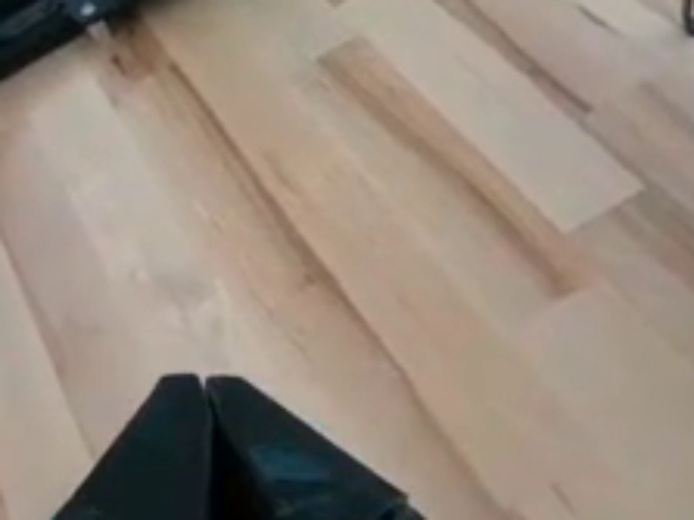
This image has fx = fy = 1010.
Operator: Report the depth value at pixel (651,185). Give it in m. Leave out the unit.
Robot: 0.480
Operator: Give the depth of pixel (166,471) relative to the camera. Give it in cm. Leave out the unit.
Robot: 7.9
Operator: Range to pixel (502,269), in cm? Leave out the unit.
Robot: 46.9
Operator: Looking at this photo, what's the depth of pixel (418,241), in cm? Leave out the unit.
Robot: 48.7
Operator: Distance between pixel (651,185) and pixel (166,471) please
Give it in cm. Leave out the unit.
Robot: 42.8
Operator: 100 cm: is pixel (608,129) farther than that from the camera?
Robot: No
